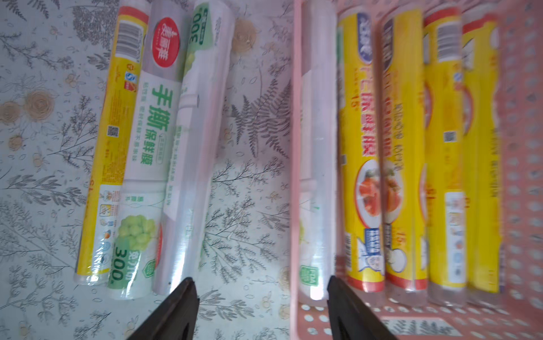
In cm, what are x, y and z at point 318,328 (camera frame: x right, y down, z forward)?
(4.8, 13.1, 17.3)

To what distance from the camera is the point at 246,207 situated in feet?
0.804

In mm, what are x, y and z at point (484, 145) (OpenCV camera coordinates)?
(237, -30, 205)

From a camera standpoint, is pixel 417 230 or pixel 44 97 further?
pixel 44 97

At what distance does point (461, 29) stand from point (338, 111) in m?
0.150

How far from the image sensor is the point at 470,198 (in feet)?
0.681

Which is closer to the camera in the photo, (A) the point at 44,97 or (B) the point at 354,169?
(B) the point at 354,169

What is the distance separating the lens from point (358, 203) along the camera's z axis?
20.6 centimetres

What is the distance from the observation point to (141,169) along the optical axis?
202mm

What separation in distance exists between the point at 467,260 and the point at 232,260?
266 mm

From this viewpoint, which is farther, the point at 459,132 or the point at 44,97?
the point at 44,97

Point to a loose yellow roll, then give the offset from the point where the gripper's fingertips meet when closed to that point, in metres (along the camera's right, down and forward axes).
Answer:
(109, 147), offset (-0.175, -0.080, 0.116)

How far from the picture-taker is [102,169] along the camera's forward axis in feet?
0.688

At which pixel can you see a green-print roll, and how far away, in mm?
(149, 133), 204 mm

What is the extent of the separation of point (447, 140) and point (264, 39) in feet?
0.799

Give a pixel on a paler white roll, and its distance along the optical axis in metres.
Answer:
[196, 141], 0.208 metres

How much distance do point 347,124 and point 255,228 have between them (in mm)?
161

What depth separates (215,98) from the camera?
0.212 m

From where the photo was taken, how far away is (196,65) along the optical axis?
206mm

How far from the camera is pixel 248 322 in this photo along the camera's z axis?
0.241 metres
